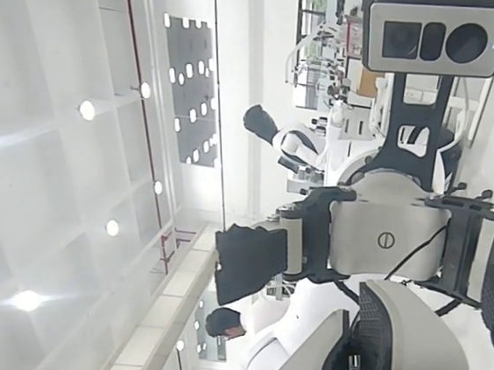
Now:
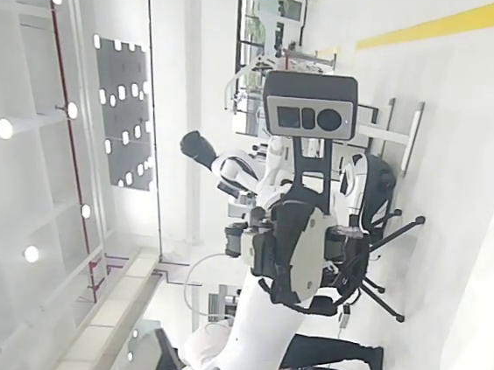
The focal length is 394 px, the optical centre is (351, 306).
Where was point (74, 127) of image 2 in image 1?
[147, 106]
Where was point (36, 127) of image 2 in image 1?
[114, 107]
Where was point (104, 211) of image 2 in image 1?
[174, 187]
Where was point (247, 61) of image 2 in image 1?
[308, 31]
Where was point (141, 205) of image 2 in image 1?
[207, 182]
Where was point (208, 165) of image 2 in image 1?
[269, 140]
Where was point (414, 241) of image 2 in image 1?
hidden
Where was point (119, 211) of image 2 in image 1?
[187, 187]
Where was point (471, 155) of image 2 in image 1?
out of view
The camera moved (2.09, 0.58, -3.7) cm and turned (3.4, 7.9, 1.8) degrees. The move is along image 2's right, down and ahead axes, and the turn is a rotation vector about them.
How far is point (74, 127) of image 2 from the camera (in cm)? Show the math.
In image 1: (147, 106)
Lens distortion: small
Corrected for the turn = (147, 106) rotated by (-3.4, -7.9, -1.8) degrees = (73, 126)
Parallax in x = 73 − 74 = -1 px, too small to triangulate
Estimated depth ≈ 575.0 cm
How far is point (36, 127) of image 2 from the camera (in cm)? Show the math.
In image 1: (114, 107)
Lens distortion: small
Corrected for the turn = (114, 107) rotated by (-3.4, -7.9, -1.8) degrees = (35, 126)
Parallax in x = 35 − 36 = -1 px, too small to triangulate
Estimated depth ≈ 502.7 cm
